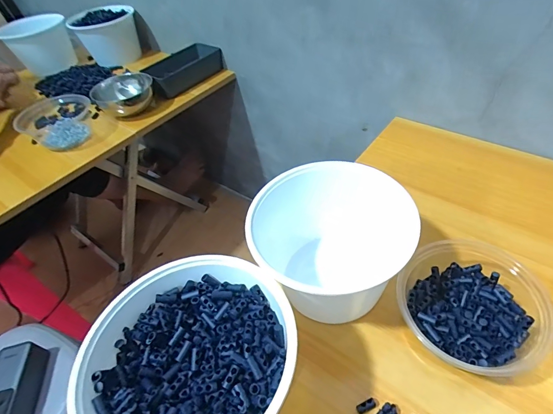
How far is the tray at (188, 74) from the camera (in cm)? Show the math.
Edges: (153, 87), (221, 50)
Real span ≈ 18.6 cm
Span in the image = sqrt((221 - 153)^2 + (87 - 50)^2) = 77 px
Focal length ≈ 340 px
Distance = focal length * real span / span in the image = 340 * 18.6 / 77 = 82.1 cm
